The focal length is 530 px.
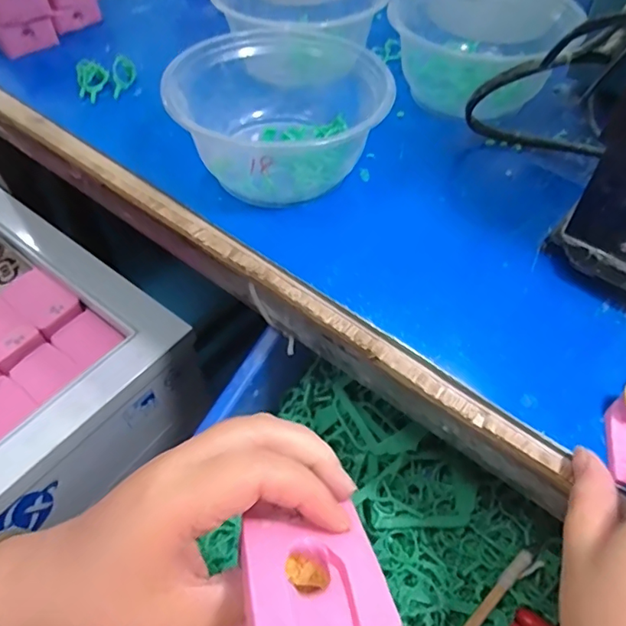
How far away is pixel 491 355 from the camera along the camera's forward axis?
26.8cm

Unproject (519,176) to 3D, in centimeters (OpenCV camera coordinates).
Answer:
(13.9, -9.2, 35.4)

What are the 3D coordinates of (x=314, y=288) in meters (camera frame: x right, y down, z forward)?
(0.001, -0.014, 0.297)

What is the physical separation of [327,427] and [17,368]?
29.1cm

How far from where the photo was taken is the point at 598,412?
24.7cm

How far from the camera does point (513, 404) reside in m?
0.25

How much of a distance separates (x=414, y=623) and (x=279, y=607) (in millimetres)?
168

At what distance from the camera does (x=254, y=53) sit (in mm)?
359

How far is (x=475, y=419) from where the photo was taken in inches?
9.92

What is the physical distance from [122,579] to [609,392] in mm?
227

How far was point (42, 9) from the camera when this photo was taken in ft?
1.46

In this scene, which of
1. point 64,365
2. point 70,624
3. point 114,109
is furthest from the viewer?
point 64,365

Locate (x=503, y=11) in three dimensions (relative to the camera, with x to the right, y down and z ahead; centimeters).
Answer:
(15.6, -24.6, 43.1)

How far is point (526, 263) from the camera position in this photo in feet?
1.01

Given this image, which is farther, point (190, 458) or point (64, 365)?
point (64, 365)

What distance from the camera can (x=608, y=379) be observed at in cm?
25.8

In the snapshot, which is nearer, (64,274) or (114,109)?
(114,109)

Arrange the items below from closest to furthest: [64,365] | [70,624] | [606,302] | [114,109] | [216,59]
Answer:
[70,624]
[606,302]
[216,59]
[114,109]
[64,365]

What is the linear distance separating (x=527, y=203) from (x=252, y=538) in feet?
0.86

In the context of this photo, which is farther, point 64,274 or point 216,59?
point 64,274

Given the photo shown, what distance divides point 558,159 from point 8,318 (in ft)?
1.56

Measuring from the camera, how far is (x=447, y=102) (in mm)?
398

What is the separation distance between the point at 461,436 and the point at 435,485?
90 millimetres
